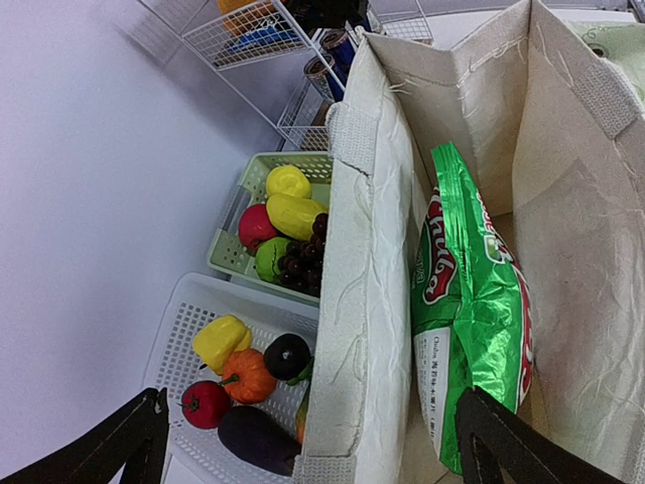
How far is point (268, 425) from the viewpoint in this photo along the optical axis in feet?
1.315

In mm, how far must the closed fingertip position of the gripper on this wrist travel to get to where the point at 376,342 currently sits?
79

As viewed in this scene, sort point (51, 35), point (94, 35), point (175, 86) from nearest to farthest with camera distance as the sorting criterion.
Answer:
point (51, 35) → point (94, 35) → point (175, 86)

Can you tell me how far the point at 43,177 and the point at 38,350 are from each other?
9.34 inches

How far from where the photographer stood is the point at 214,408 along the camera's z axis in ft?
1.449

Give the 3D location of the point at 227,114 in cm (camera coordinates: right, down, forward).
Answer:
(-15.7, -22.3, 59.1)

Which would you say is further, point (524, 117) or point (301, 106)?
point (301, 106)

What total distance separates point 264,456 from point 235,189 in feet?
1.353

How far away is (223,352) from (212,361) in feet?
0.074

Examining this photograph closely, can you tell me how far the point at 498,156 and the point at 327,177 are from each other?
0.328 metres

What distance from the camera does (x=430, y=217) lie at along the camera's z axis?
8.13 inches

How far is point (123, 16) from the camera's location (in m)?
0.395

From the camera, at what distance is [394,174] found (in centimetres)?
20.7

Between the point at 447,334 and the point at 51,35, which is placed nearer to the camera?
the point at 447,334

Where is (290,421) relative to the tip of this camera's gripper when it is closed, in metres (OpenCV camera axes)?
(-0.031, 0.206, 0.338)

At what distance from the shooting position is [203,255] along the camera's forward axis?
584 mm

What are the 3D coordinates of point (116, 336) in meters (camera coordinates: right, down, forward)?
(-0.304, 0.155, 0.457)

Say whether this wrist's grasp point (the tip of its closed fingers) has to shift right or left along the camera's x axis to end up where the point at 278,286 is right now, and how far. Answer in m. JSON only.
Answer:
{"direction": "left", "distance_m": 0.044}

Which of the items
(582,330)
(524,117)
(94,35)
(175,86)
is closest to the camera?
(582,330)

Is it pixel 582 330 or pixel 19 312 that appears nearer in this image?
pixel 582 330

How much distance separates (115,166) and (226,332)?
0.295 metres

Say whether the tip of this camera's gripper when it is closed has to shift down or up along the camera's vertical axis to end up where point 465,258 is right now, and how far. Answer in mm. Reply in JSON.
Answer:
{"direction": "up", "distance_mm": 41}

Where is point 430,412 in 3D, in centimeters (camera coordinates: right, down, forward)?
(6.0, 9.1, 15.3)

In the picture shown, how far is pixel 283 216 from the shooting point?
1.632 ft

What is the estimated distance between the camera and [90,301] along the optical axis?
16.59 inches

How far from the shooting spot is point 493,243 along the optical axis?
0.529 feet

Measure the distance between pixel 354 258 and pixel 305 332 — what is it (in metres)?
0.298
